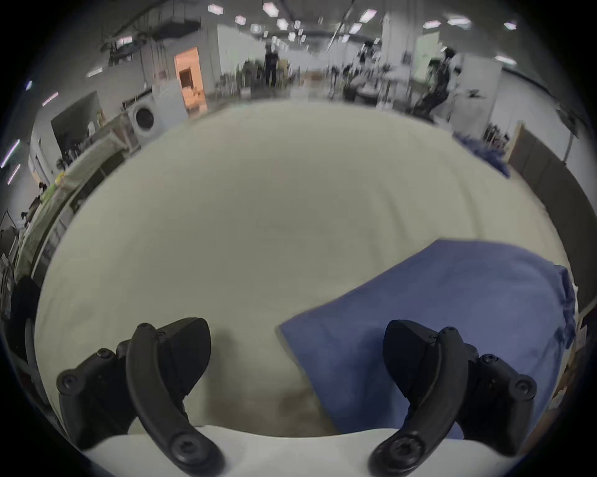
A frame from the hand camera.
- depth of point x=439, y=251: 13.0 centimeters
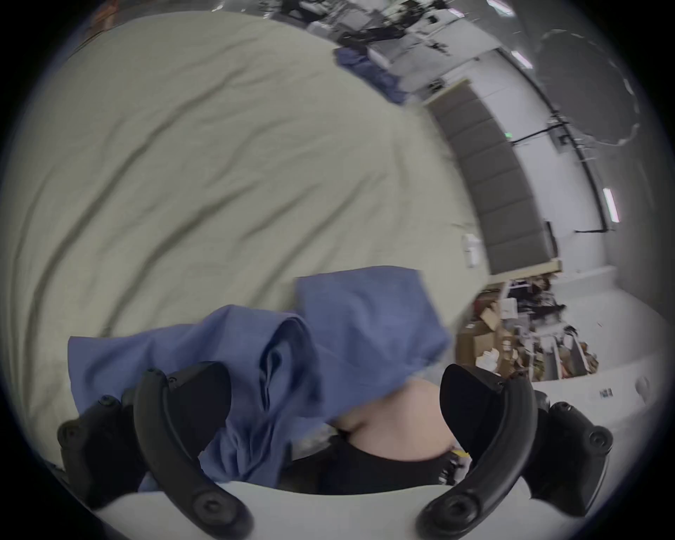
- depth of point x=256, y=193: 20.3 centimeters
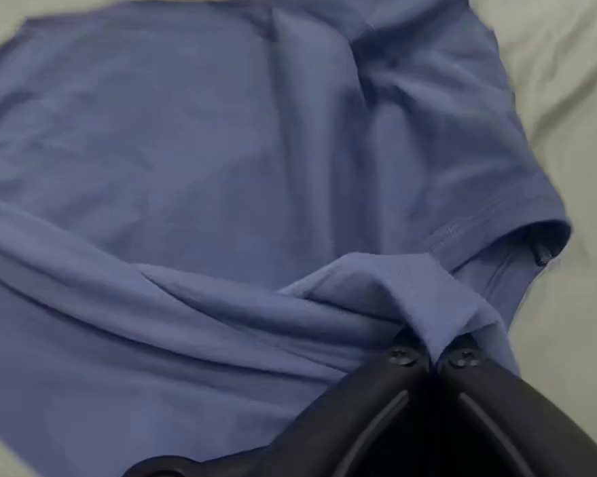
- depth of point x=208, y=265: 18.5 centimeters
